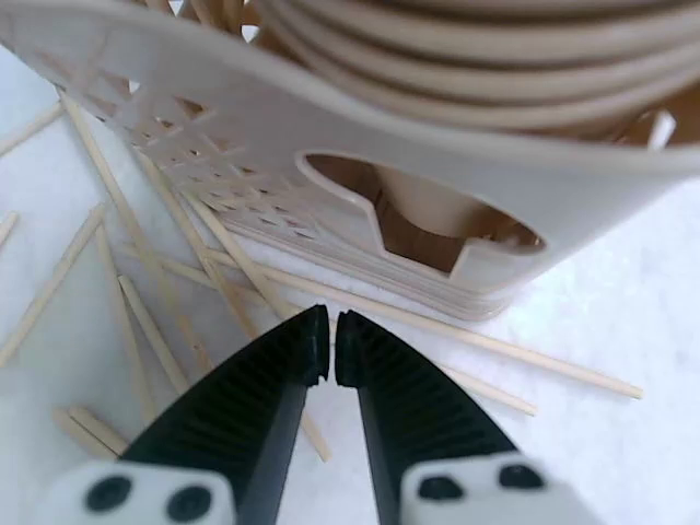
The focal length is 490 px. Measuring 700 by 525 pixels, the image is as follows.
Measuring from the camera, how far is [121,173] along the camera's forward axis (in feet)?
0.836

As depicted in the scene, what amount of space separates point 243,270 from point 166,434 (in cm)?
14.6

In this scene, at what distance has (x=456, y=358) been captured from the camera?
0.210 meters

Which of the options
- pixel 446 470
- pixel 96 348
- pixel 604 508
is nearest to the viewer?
pixel 446 470

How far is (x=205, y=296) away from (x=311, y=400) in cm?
7.0

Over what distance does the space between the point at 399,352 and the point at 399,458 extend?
0.125 feet

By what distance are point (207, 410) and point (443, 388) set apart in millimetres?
48

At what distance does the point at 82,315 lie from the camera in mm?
236

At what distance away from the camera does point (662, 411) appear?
0.196 m

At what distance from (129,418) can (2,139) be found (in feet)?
0.567

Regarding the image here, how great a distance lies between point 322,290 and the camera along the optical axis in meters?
0.224

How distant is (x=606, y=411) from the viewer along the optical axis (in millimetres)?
199

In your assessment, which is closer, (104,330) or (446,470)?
(446,470)

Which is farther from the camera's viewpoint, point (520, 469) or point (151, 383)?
point (151, 383)

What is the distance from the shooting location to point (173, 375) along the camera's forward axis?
0.731 feet

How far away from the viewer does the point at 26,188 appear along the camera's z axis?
25.9 centimetres

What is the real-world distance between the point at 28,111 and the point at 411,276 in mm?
240

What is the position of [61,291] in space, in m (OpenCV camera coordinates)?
(-0.146, 0.014, 0.240)

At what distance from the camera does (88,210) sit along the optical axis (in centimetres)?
25.1

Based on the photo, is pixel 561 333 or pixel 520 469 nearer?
pixel 520 469

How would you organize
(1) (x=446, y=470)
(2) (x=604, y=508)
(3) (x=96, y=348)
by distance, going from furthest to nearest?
(3) (x=96, y=348) > (2) (x=604, y=508) > (1) (x=446, y=470)

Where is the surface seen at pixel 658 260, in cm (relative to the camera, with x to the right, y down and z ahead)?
(12.6, -0.1, 21.1)

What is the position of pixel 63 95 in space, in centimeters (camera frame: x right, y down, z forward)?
(-16.4, -9.2, 27.1)
